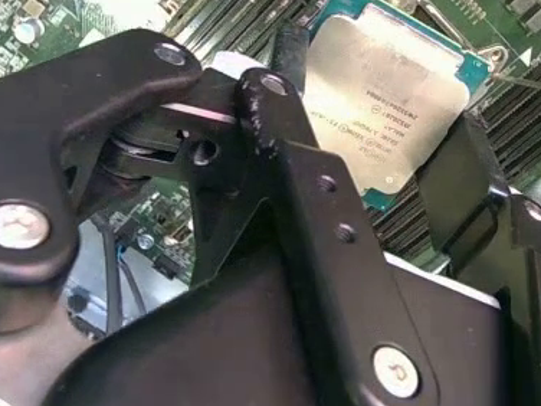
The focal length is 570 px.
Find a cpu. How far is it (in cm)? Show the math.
Position in the image: (399, 79)
Edges: (306, 50), (439, 141)
Size in the image = sqrt((439 - 306)**2 + (141 - 50)**2) = 161 px
True size ~ 4.2 cm
Distance = focal length * true size / size in the image = 570 * 4.2 / 161 = 14.9 cm
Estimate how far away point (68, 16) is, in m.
0.236
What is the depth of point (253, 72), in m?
0.114
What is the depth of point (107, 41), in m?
0.097
